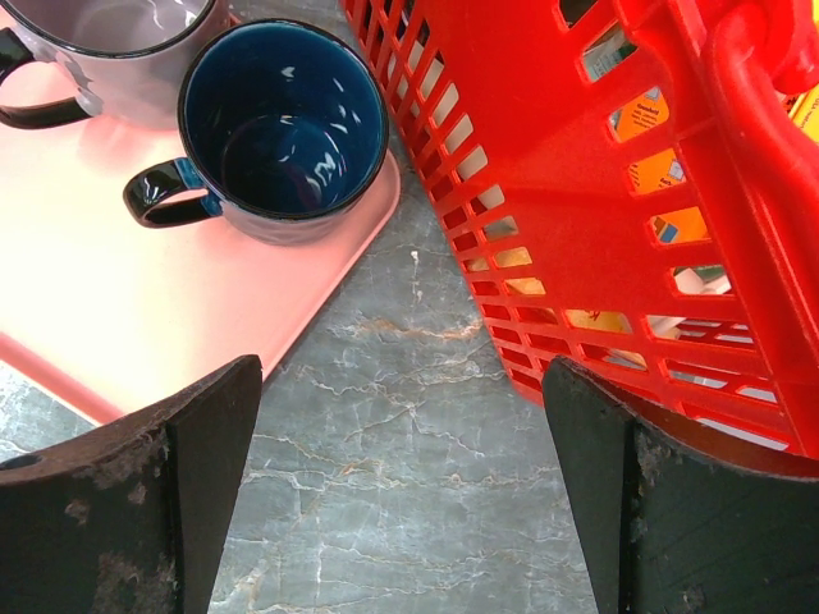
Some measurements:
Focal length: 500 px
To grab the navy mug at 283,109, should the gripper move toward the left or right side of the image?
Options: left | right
left
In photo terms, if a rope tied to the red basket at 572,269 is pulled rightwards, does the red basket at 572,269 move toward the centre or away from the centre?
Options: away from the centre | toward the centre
away from the centre
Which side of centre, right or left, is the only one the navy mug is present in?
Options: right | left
left
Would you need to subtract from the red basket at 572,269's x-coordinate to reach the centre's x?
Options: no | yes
yes
